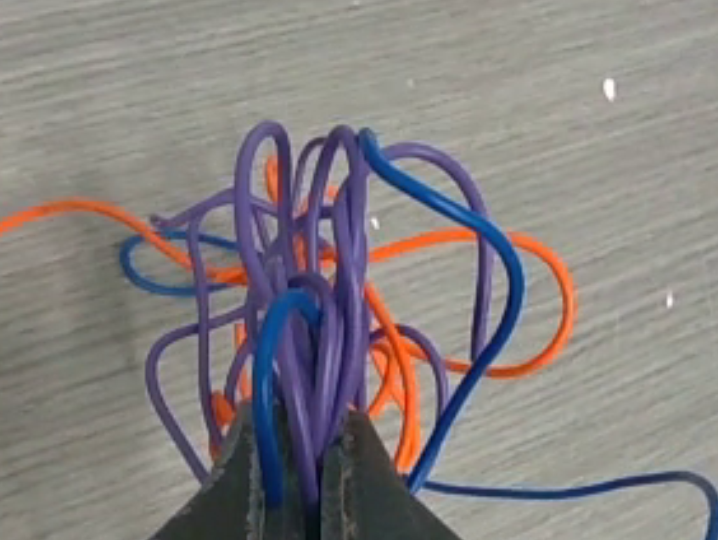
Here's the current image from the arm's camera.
Q: From this vantage point, how far off is the spot at x=123, y=317? A rough figure will do.
A: It's roughly 22 cm from the lens.
Q: I want to know how far the spot at x=451, y=103 is from the camera. A rough figure will do.
A: Approximately 26 cm.
Q: What's the depth of the spot at x=24, y=375 in this frame? A rough figure will do.
A: 21 cm or so.
Q: How far back from the lens is the spot at x=85, y=54? A rough figure will do.
A: About 22 cm from the camera.
